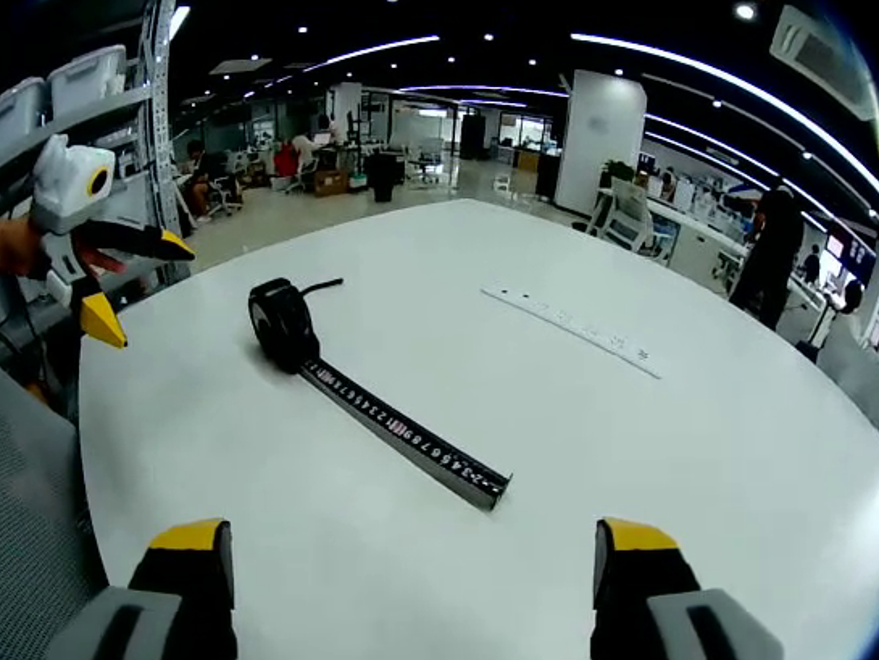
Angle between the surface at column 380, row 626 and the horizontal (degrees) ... 0
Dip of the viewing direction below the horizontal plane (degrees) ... 33
